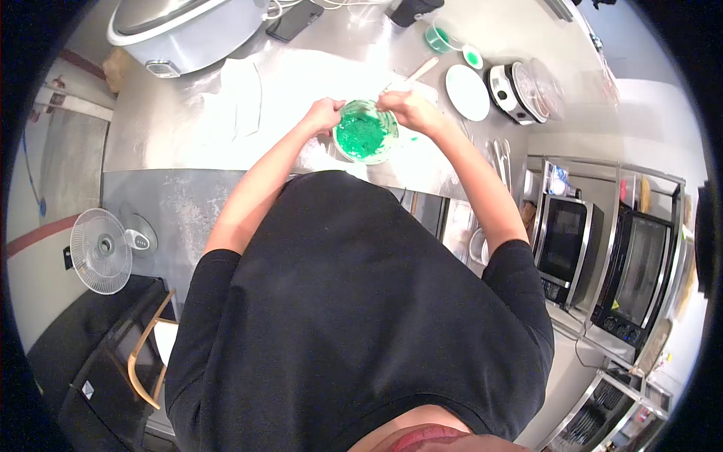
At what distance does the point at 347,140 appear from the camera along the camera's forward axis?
508 millimetres

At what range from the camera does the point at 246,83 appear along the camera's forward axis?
393 mm

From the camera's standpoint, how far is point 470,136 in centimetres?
64.5

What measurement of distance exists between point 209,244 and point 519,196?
1.128 metres

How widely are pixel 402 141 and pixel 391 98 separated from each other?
26.6 cm

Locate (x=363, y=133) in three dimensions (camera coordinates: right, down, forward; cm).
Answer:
(0.5, -25.7, 51.2)

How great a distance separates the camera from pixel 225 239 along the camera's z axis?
254 millimetres

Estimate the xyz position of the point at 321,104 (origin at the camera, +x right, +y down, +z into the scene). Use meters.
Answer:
(-0.072, -0.247, 0.365)

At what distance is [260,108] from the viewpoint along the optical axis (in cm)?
43.4

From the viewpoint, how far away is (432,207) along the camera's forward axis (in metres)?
1.600

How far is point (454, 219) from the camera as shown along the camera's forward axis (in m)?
1.327

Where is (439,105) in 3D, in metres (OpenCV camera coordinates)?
(0.240, -0.415, 0.596)

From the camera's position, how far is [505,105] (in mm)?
635

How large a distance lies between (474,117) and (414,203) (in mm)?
592

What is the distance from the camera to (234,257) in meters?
0.234
